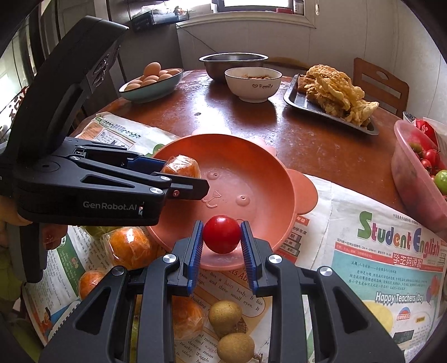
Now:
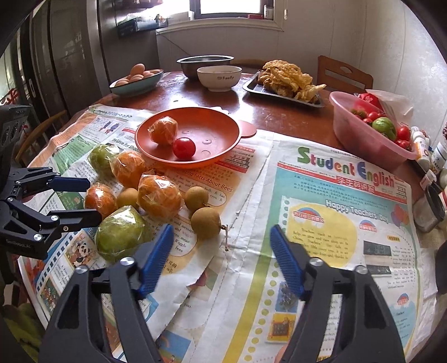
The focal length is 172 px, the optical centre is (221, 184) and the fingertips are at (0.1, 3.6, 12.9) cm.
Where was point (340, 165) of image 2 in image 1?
[399, 237]
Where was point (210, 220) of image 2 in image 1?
[241, 358]
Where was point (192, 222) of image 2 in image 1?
[218, 350]
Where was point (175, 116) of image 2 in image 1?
[198, 146]
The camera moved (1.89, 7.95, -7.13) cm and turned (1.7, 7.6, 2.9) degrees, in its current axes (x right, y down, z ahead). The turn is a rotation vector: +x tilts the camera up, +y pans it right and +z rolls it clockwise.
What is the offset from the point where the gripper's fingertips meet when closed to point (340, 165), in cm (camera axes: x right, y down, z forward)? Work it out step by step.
In image 1: (399, 237)
Lens distortion: too large to triangulate
Depth ≈ 19.9 cm
Right of the camera ≈ 16.7 cm
Down from the camera ≈ -2.6 cm
Offset = (right, down, depth) - fingertips = (16.7, -2.6, 19.9) - (0.1, 3.6, 12.9) = (16.6, -6.2, 7.0) cm
Is that point where the fingertips would close? no
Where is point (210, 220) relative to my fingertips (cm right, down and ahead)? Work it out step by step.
In image 1: (241, 358)
Lens distortion: too large to triangulate
Depth ≈ 13.5 cm
Right of the camera = (x - centre x) · depth / focal length = (210 - 221) · 13.5 / 172 = -0.9 cm
Down from the camera = (y - centre y) · depth / focal length = (220 - 184) · 13.5 / 172 = 2.8 cm
Offset = (right, down, depth) - fingertips = (-0.9, 2.8, 13.5) - (0.1, 3.6, 12.9) = (-1.0, -0.8, 0.6) cm
Is that point where the fingertips would close? maybe
